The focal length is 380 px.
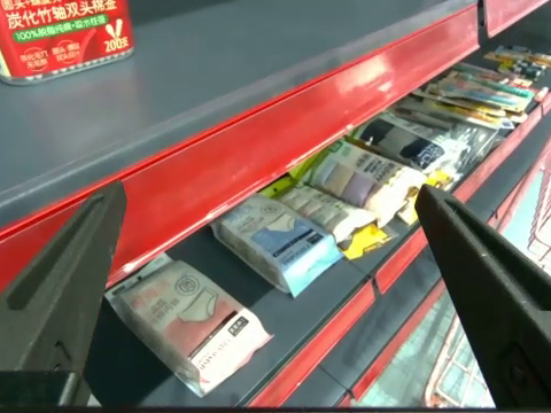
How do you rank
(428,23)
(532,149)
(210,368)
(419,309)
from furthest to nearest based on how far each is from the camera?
1. (532,149)
2. (419,309)
3. (210,368)
4. (428,23)

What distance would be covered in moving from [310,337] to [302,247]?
0.463 ft

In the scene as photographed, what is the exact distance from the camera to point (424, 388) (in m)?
0.988

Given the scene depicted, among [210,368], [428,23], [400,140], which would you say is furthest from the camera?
[400,140]

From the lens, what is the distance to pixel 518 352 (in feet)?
0.282

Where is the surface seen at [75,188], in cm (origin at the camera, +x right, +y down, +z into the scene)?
(-8.1, -0.7, 14.4)

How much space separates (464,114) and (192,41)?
2.997ft

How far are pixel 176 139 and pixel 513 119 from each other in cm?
108.1

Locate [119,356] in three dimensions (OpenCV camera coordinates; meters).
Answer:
(-0.221, 0.212, 0.511)

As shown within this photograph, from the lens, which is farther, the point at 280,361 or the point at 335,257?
the point at 335,257

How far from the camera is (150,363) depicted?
509 millimetres

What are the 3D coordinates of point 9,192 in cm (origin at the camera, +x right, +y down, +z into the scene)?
(-10.0, -0.5, 13.3)

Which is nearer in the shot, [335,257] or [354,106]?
[354,106]

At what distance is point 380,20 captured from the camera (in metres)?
0.292

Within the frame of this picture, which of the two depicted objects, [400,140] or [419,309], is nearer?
[400,140]

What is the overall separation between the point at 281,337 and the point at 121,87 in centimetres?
44.9

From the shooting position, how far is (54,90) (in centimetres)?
19.8

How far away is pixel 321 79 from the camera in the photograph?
22.9 centimetres

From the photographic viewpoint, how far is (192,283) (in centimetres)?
56.2

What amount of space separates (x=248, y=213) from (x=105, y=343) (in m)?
0.312

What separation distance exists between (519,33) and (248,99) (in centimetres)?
167.5

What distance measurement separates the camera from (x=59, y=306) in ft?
0.259

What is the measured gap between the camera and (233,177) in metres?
0.194
